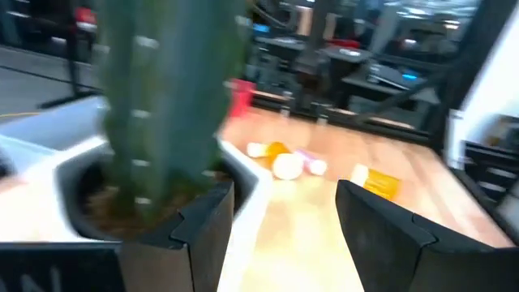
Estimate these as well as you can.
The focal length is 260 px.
remaining fingertip advance to the small orange bottle seen at column 285, row 163 (cm):
31.4
